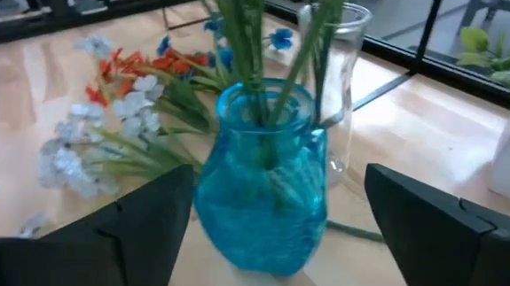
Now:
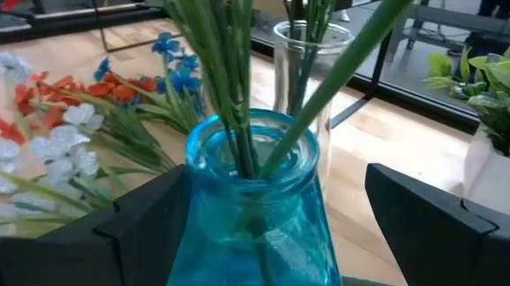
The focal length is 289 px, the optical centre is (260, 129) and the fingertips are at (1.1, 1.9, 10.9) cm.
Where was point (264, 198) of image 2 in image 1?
[272, 141]
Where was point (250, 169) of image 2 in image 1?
[264, 122]
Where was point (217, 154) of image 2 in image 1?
[241, 111]
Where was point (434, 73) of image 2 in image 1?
[467, 49]
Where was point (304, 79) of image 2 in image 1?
[325, 55]
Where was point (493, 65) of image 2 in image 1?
out of view
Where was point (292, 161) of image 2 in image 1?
[293, 116]
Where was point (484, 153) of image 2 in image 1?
out of view
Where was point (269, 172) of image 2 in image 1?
[275, 123]
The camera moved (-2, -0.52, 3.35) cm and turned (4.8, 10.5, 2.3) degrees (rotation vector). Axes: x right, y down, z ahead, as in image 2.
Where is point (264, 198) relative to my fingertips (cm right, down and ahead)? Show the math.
In image 1: (272, 141)
Lens distortion: small
With the camera's turn undone = (272, 141) rotated by (-4.8, -10.5, -2.3) degrees = (220, 166)
Disparity in x = 220 − 264 = -44 px
Pixels from centre = 220 − 260 = -40 px
Depth = (focal length × move right − pixels from centre × move ahead) ÷ disparity = (289 × (-2) − (-40) × 3.35) ÷ (-44) = (-578 − (-134)) ÷ (-44) = -444 ÷ (-44) = 10.1 cm
Right of the camera = (x − centre x) × depth ÷ focal length = (264 − 260) × 10.1 ÷ 289 = 0.1 cm
Down from the camera = (y − centre y) × depth ÷ focal length = (198 − 129) × 10.1 ÷ 289 = 2.4 cm
Offset = (right, down, depth) − fingertips = (0.1, 2.4, 10.1) − (1.1, 1.9, 10.9) = (-1.0, 0.5, -0.8) cm
If I closed now, would that point be between the fingertips? yes
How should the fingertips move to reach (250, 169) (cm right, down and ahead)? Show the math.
In image 1: (264, 122)
Lens distortion: small
With the camera's turn undone = (264, 122) rotated by (-4.8, -10.5, -2.3) degrees = (211, 147)
Disparity in x = 211 − 250 = -39 px
Pixels from centre = 211 − 260 = -49 px
Depth = (focal length × move right − pixels from centre × move ahead) ÷ disparity = (289 × (-2) − (-49) × 3.35) ÷ (-39) = (-578 − (-164.15)) ÷ (-39) = -413.85 ÷ (-39) = 10.6 cm
Right of the camera = (x − centre x) × depth ÷ focal length = (250 − 260) × 10.6 ÷ 289 = -0.4 cm
Down from the camera = (y − centre y) × depth ÷ focal length = (169 − 129) × 10.6 ÷ 289 = 1.5 cm
Offset = (right, down, depth) − fingertips = (-0.4, 1.5, 10.6) − (1.1, 1.9, 10.9) = (-1.5, -0.4, -0.3) cm
If I closed now, would that point be between the fingertips? yes
